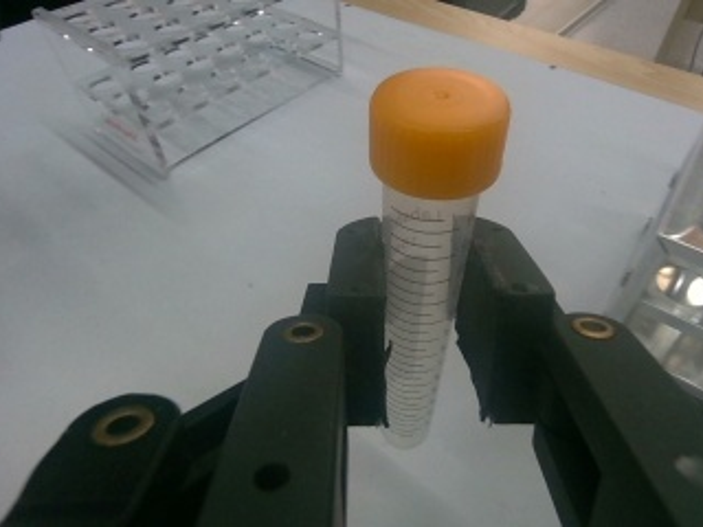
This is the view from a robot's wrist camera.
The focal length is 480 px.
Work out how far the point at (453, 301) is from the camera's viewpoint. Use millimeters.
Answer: The camera is 85 millimeters from the point at (453, 301).
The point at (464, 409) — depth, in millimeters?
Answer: Estimated at 183 millimeters.
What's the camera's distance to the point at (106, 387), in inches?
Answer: Close to 7.8 inches.
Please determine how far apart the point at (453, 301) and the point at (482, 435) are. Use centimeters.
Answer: Best guess: 11.2 centimeters.
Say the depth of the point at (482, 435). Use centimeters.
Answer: It's 17.6 centimeters away.
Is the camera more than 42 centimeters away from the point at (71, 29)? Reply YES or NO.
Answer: NO
